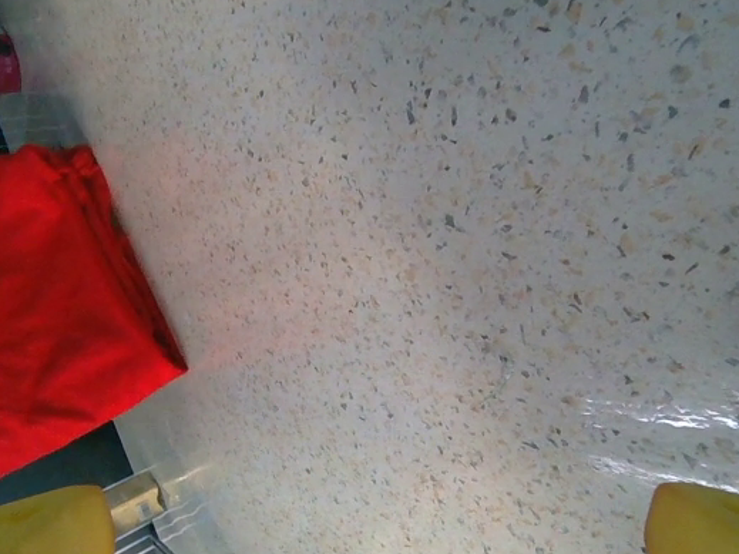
- Give me the range from the camera to point <645, 302>. I need it in inches.
- Approximately 4.7 in.
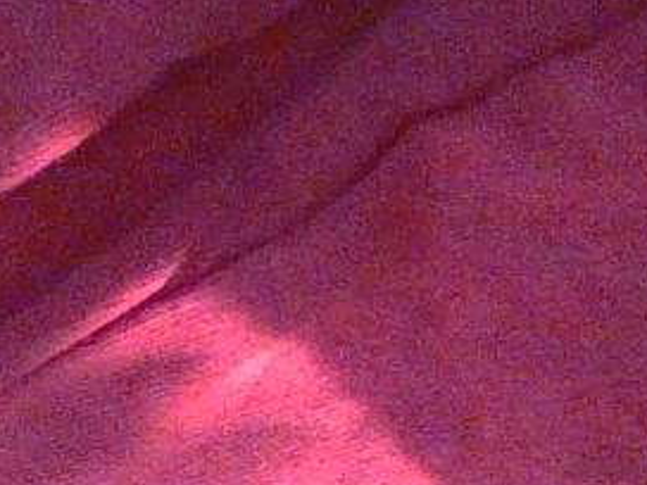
- Give me the range from the camera to point <322, 253>. I need it in inches.
- Approximately 3.2 in.
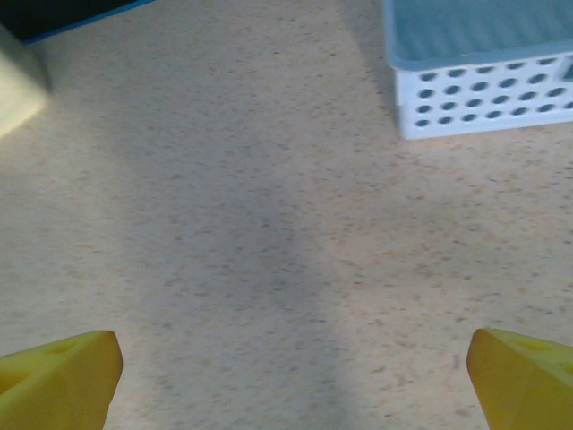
- Give me the range from the camera to point <128, 269>. I need it in inches.
- Approximately 11.1 in.
